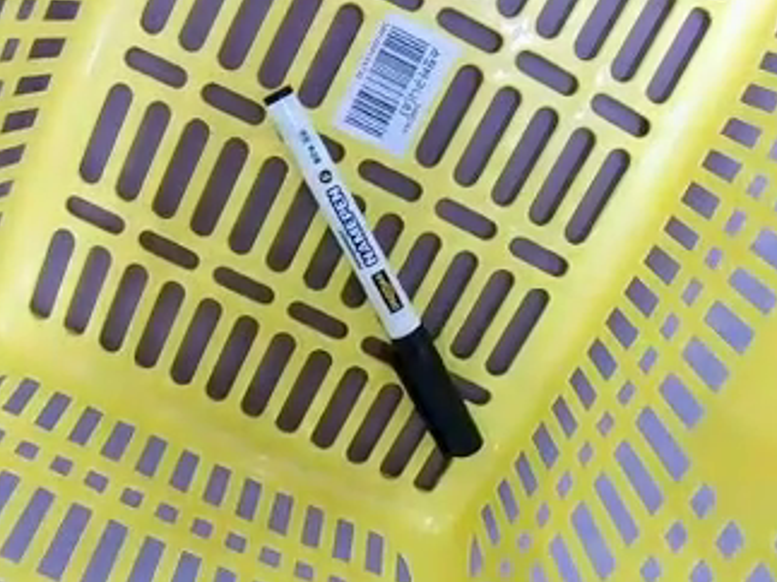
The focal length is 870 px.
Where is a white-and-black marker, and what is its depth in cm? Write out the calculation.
Position in the image: (371, 268)
Endpoints: (279, 93), (467, 456)
Size in pixels = sqrt((467 - 279)^2 + (456 - 93)^2) = 409 px
Physical size: about 13.6 cm
Depth = focal length * physical size / size in pixels = 870 * 13.6 / 409 = 28.9 cm
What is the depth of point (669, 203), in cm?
26.7
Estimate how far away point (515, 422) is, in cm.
30.3
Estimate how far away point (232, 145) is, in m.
0.27
